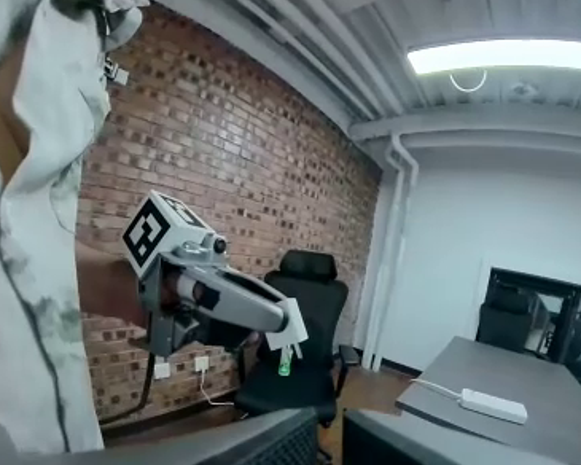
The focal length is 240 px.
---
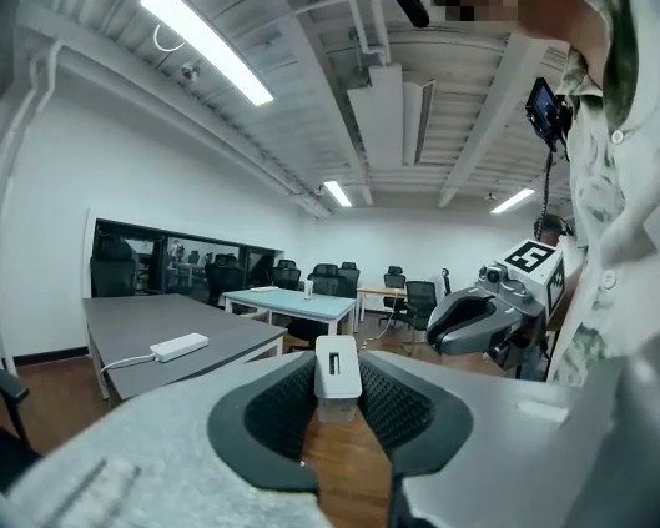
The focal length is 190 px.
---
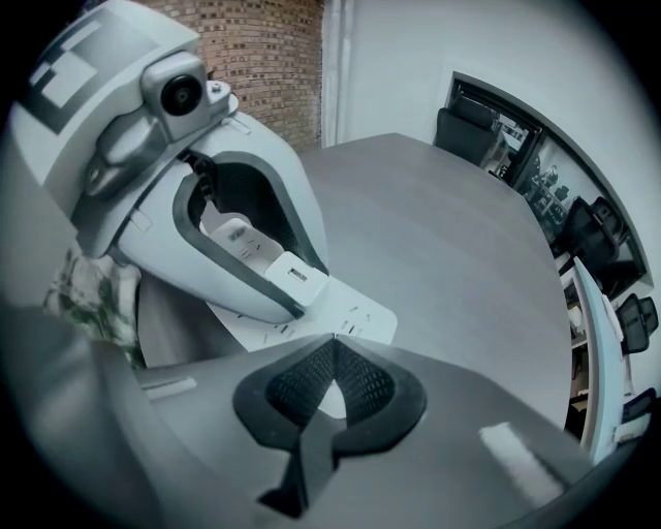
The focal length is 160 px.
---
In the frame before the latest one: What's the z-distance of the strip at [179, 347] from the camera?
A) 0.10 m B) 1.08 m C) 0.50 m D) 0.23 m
C
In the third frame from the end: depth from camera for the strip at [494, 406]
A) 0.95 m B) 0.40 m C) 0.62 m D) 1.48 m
B
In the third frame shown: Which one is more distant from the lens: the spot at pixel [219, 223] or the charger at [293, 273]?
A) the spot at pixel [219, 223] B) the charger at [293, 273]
A
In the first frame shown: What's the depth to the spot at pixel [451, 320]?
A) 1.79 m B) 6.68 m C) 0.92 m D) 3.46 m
A
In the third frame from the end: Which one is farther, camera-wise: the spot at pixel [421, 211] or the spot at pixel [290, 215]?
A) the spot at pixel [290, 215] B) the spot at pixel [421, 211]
B
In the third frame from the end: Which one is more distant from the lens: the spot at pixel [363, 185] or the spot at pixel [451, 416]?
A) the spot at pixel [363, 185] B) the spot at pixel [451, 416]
A
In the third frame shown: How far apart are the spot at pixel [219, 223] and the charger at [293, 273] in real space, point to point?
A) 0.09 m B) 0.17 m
B
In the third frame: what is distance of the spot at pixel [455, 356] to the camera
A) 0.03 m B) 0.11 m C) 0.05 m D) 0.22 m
B
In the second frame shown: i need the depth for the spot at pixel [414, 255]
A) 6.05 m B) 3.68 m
B
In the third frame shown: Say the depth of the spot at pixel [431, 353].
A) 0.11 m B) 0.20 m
A
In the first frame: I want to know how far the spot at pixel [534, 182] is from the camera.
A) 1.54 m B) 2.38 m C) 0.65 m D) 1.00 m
A
